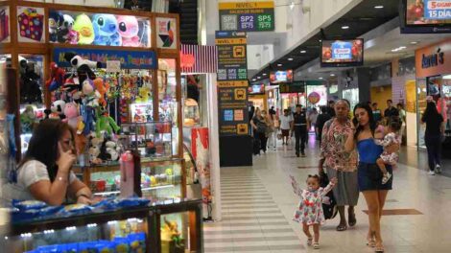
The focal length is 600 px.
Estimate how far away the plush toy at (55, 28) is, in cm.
542.6
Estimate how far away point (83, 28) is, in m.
5.586
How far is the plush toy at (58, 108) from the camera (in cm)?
508.2
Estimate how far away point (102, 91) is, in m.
5.355
